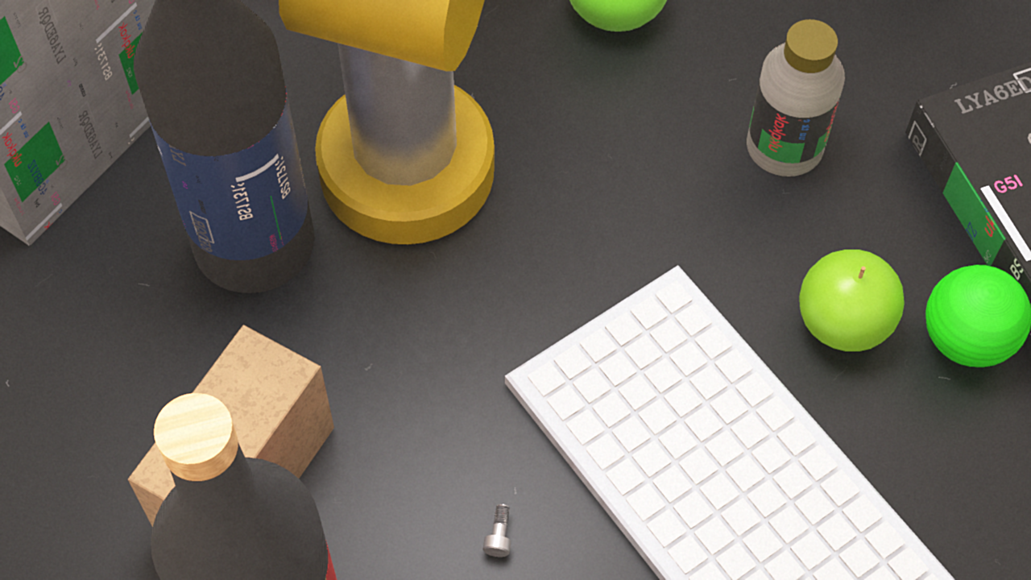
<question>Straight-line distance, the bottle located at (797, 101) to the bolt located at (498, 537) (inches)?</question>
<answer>12.5 inches.</answer>
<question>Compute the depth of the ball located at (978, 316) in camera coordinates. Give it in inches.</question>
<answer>37.2 inches.</answer>
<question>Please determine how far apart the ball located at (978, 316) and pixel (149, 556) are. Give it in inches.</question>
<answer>19.3 inches.</answer>
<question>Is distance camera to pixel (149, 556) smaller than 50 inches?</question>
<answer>Yes.</answer>
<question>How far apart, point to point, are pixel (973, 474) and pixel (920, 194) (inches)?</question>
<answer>7.6 inches.</answer>
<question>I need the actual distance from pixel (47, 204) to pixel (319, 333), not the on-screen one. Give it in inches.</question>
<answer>7.5 inches.</answer>
